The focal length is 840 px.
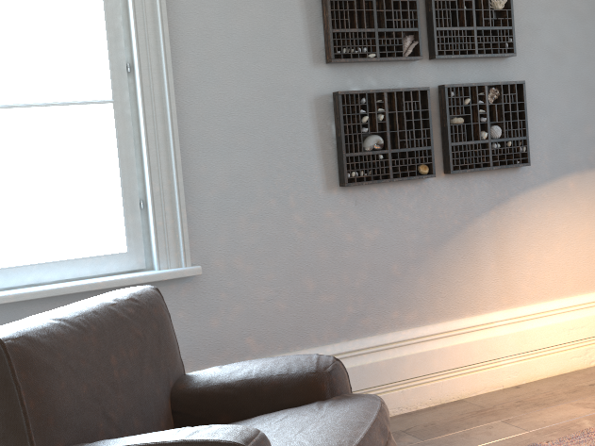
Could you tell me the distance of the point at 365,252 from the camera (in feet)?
12.2

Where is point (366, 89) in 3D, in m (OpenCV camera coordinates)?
(0.31, -0.60, 3.71)

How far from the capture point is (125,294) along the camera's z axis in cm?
253

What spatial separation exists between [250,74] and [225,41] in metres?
0.17

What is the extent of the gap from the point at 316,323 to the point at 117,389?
1.46 m

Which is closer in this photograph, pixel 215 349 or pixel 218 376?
pixel 218 376

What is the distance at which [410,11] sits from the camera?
374 cm

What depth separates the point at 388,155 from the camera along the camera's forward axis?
369cm

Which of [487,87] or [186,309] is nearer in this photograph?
[186,309]

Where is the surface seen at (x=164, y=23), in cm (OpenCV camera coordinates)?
(-53, -79, 330)

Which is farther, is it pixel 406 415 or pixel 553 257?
pixel 553 257

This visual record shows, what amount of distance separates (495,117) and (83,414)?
8.26ft

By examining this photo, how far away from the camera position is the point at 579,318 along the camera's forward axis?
13.7ft

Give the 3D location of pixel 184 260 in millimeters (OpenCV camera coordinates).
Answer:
(-447, 147, 3348)

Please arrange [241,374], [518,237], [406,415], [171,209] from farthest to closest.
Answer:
[518,237] > [406,415] > [171,209] > [241,374]

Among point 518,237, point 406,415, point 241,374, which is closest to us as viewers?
point 241,374

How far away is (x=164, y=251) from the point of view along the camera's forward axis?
11.0 ft

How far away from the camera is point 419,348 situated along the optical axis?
380 cm

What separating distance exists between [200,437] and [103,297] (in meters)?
0.75

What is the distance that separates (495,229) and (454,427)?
3.31ft

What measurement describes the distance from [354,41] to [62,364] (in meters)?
2.07

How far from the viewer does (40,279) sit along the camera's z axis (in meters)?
3.21

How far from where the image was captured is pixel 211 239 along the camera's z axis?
11.3 ft
